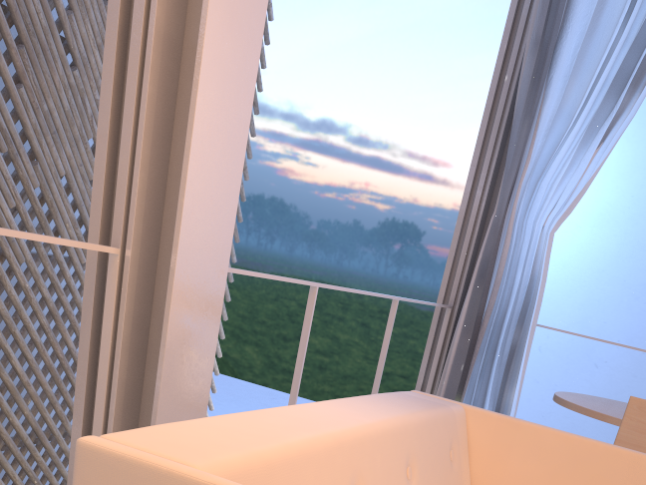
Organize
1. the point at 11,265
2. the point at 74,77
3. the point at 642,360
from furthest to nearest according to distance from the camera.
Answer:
the point at 642,360 → the point at 74,77 → the point at 11,265

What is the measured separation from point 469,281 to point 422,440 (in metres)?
1.84

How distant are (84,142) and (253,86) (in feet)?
8.44

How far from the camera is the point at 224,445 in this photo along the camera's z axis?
0.81 meters

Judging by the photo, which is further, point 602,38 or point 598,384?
point 598,384

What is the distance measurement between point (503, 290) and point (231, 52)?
1.81m

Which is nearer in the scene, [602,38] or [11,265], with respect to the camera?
[602,38]

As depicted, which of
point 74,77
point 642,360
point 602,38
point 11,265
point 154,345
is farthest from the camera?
point 642,360

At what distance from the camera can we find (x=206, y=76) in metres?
1.32

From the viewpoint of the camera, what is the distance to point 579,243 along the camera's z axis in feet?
29.5

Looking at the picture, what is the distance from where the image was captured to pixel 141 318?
1.37m

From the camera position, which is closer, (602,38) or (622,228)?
(602,38)

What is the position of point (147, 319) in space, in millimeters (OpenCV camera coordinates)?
(-279, 113, 1384)

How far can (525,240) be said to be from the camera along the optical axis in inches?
118

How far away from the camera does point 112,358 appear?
4.40 ft

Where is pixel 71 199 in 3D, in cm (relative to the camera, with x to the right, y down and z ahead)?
(-152, -23, 560)

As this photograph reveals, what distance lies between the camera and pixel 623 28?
294 centimetres

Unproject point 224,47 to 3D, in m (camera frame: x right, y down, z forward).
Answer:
(-0.13, -0.24, 1.35)

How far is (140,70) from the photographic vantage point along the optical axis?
135 centimetres

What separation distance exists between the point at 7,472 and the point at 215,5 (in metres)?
2.75

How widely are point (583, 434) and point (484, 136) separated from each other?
21.1 feet

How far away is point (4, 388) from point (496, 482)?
2.61 meters

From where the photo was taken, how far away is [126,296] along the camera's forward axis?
1.33 metres
